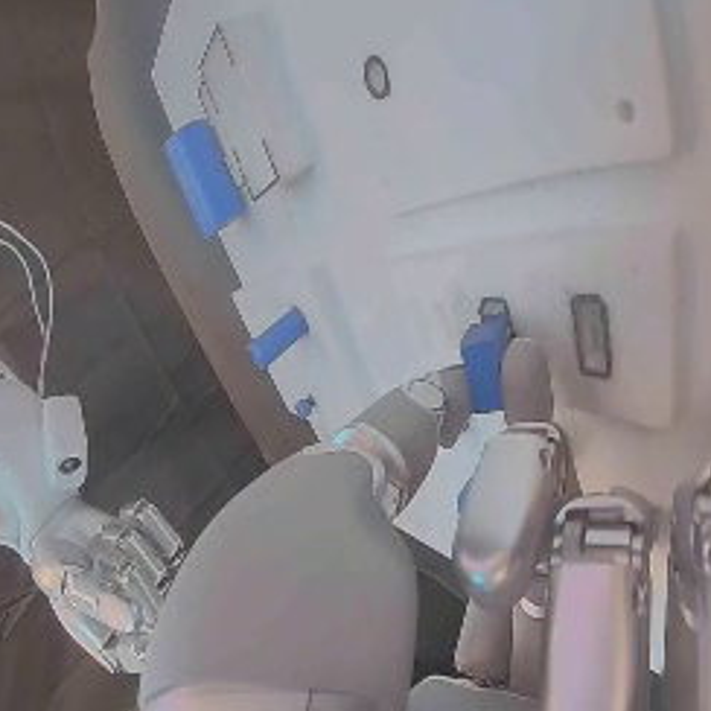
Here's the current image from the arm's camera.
Q1. Tell me the distance from the viewpoint to the spot at x=578, y=220. Measure in centimeters. Return JSON.
A1. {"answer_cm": 10.4}

Q2. Depth estimate for the spot at x=260, y=217, please. Measure in centimeters. Return JSON.
A2. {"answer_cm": 26.6}

Q3. How far into the scene is the spot at x=356, y=249, counting from the camera (centimeters)? Return JSON.
A3. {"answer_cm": 20.1}

